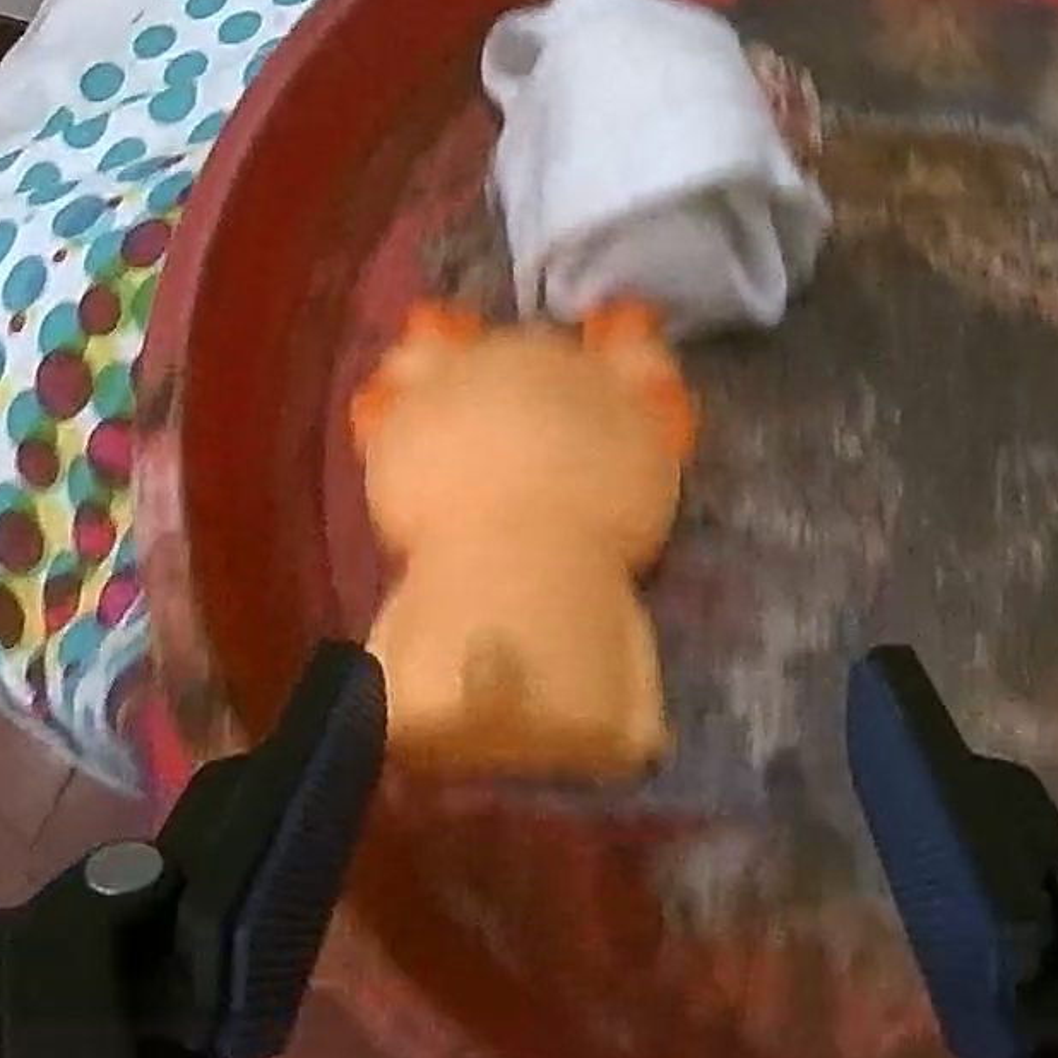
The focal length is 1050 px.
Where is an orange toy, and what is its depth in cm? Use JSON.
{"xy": [519, 550], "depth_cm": 15.3}
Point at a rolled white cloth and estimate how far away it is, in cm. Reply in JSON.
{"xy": [647, 175], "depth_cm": 17.4}
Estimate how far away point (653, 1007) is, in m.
0.155
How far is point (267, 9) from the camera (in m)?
0.477
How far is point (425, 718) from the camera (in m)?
0.140
